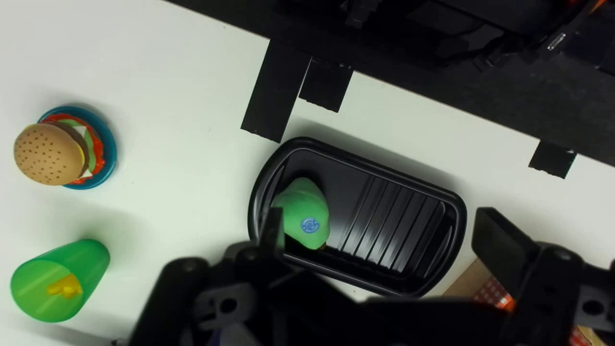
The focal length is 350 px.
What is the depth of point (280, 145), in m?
0.398
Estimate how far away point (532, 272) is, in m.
0.098
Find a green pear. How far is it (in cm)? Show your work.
Location: (307, 204)
Endpoints: (289, 185), (320, 246)
Size in the image = sqrt((320 - 289)**2 + (246 - 185)**2) = 68 px
Physical size ~ 8.0 cm
Depth = focal length * physical size / size in the image = 350 * 8.0 / 68 = 41.2 cm
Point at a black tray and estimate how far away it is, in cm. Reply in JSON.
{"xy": [399, 216], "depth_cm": 44.1}
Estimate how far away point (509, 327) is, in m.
0.076
